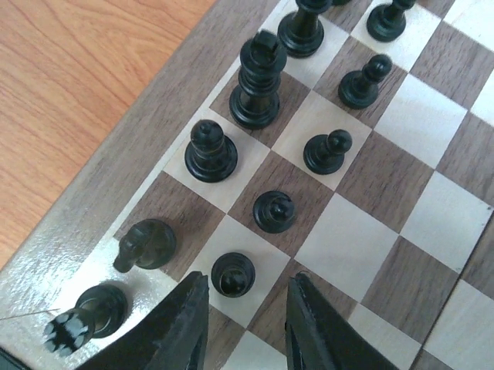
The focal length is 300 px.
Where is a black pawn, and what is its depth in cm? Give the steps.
Pixel: (357, 89)
Endpoints: (342, 100), (391, 67)
Size in the image = sqrt((391 - 342)^2 + (100 - 67)^2) = 59 px
True size: about 2.2 cm
Depth = focal length * true size / size in the image = 300 * 2.2 / 59 = 11.2 cm
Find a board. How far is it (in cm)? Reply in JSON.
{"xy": [391, 233], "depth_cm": 11.7}
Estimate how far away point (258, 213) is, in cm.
11.0
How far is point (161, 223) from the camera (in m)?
0.110
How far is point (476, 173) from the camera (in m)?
0.122
